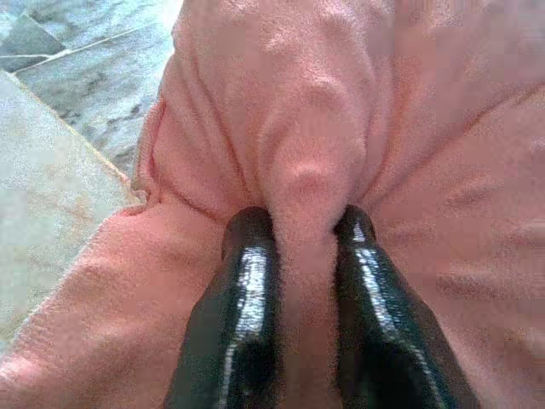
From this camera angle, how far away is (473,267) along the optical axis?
0.089m

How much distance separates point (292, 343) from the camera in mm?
67

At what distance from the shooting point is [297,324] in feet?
0.219

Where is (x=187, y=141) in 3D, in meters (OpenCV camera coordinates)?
(-0.028, -0.021, 0.112)

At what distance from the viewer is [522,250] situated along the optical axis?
3.39 inches

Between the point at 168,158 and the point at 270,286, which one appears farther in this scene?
the point at 168,158

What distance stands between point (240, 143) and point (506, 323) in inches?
3.12

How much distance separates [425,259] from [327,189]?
41 millimetres

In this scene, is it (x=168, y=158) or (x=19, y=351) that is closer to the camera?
(x=19, y=351)

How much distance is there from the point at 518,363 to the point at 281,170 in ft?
0.222

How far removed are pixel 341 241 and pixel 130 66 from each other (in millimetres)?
615

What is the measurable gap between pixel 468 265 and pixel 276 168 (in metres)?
0.056

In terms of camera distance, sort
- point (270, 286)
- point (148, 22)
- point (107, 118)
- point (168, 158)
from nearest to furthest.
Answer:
point (270, 286), point (168, 158), point (107, 118), point (148, 22)

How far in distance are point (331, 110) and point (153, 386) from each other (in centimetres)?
7.4

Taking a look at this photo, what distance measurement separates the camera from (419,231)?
101mm

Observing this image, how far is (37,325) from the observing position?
0.078 m

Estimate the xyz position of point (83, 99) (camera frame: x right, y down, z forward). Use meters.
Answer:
(-0.286, -0.157, 0.516)

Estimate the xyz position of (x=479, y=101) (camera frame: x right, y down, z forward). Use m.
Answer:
(0.064, -0.032, 0.108)

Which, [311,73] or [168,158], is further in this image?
[168,158]

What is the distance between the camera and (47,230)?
0.405 metres

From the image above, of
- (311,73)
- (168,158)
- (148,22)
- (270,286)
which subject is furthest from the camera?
(148,22)

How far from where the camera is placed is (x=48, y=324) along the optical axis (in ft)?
0.256

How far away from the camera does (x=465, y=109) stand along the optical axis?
0.353 feet
